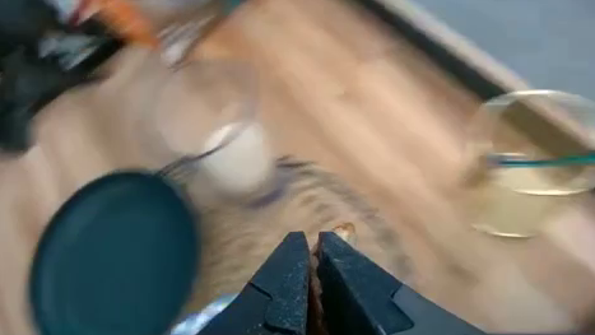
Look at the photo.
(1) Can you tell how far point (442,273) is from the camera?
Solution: Maybe 351 mm.
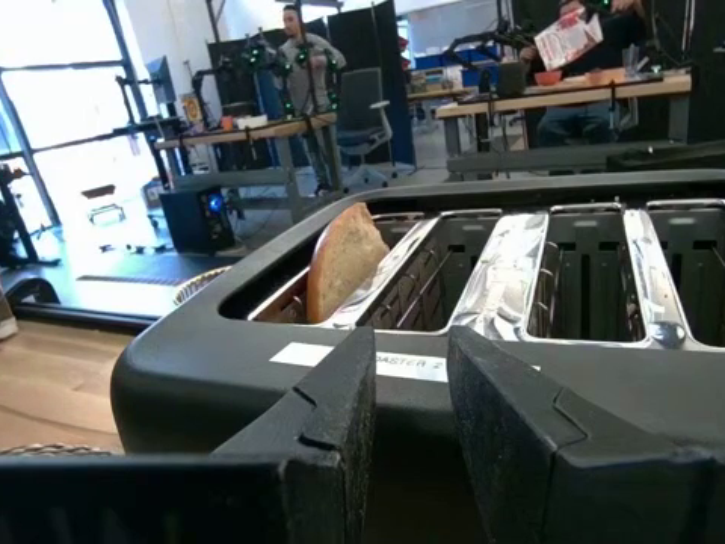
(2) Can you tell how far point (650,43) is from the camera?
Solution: Maybe 2223 mm.
